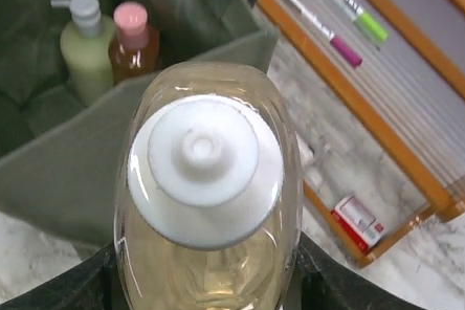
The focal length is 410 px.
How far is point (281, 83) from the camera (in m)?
0.620
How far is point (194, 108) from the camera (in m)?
0.087
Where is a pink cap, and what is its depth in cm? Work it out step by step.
Location: (130, 16)
Edges: (113, 19), (147, 19)
Size in the image = 147 - 113 = 34 px
Physical size: about 3.1 cm
Distance from the camera = focal length * physical size / size in the image = 410 * 3.1 / 34 = 37.4 cm
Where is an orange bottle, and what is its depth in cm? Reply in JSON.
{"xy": [135, 45], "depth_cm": 39.5}
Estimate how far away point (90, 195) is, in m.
0.319
